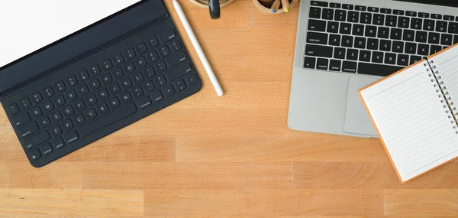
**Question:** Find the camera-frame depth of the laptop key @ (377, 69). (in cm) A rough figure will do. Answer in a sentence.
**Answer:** I'd estimate 104 centimetres.

